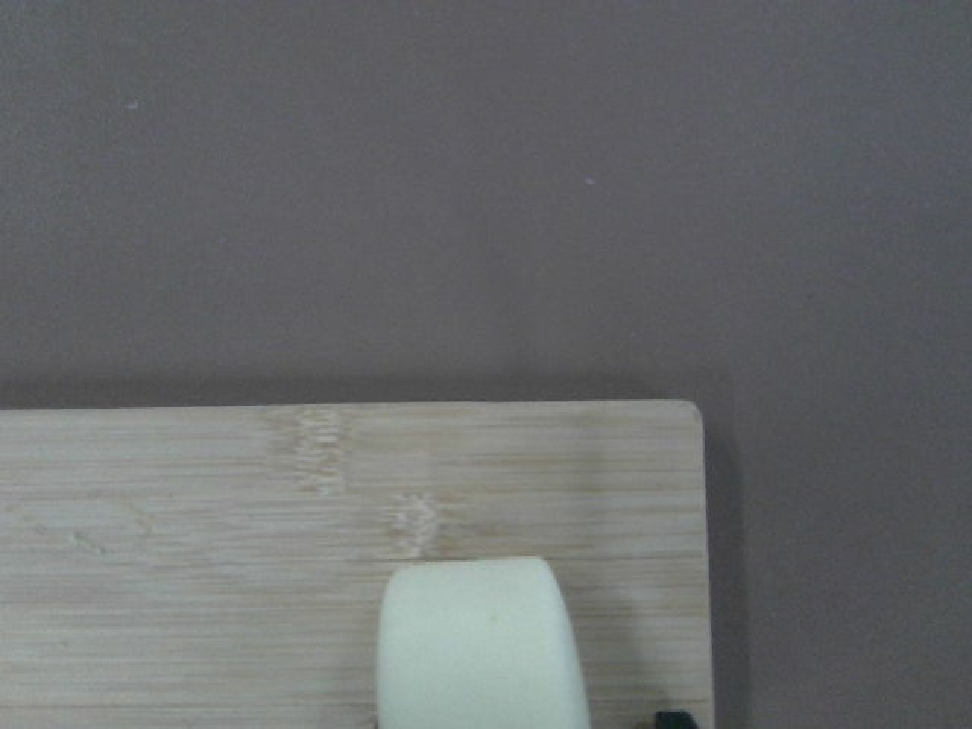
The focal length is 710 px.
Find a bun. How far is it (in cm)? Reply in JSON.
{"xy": [480, 644], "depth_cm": 13.0}
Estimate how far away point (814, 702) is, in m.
0.168
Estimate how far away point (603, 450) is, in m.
0.154
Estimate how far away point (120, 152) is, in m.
0.175
